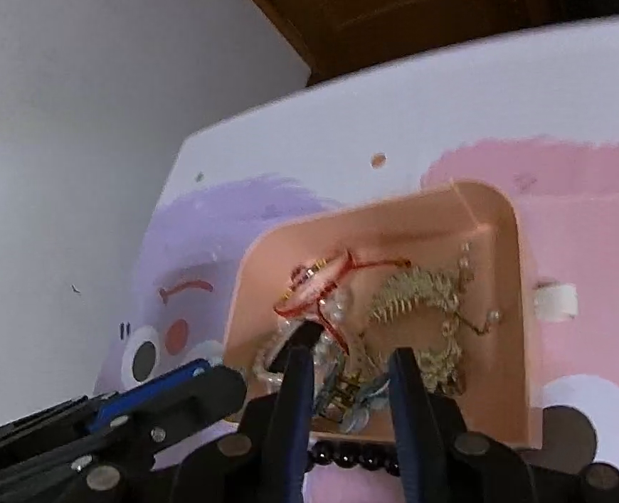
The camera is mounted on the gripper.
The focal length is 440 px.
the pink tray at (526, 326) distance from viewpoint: 15.8 centimeters
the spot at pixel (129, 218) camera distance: 97.7 centimeters
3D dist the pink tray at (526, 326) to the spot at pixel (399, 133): 20.5 centimeters
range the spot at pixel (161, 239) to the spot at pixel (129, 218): 58.5 centimeters
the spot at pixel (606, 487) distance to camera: 5.7 centimeters
